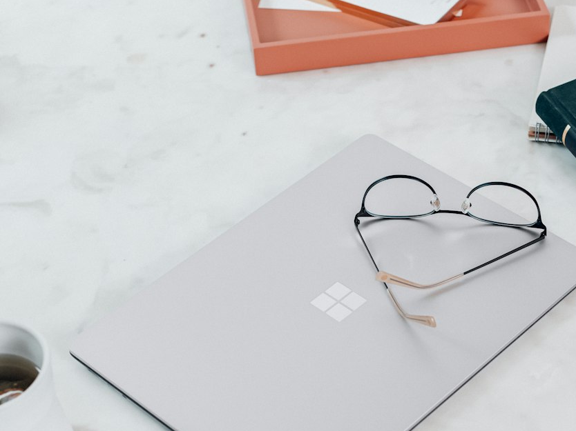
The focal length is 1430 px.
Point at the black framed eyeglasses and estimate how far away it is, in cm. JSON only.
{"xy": [427, 204], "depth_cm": 102.1}
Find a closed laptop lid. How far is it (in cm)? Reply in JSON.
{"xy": [324, 326], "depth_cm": 95.0}
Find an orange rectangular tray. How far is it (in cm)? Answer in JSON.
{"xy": [380, 42], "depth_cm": 113.9}
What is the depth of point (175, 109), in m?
1.115
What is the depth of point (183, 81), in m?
1.139
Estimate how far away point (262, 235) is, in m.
1.003
